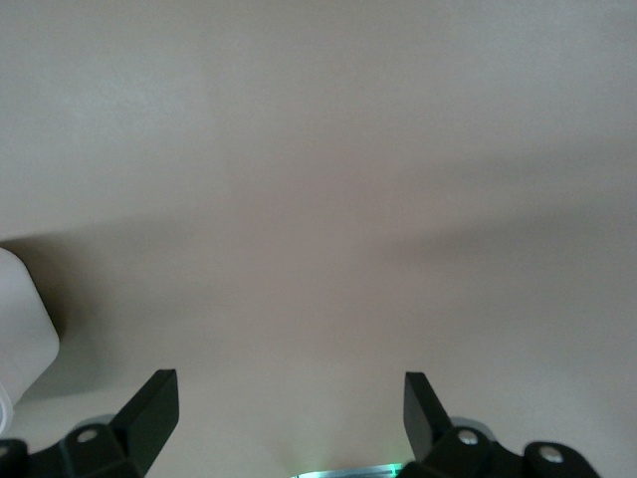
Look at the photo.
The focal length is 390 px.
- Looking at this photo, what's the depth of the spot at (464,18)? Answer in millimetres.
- 434 millimetres
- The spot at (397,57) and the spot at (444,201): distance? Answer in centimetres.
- 18.6 centimetres
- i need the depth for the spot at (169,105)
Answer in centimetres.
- 46.8 centimetres
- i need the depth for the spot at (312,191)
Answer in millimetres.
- 499 millimetres
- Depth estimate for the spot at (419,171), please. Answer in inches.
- 19.2 inches
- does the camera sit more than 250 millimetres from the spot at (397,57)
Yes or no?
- yes
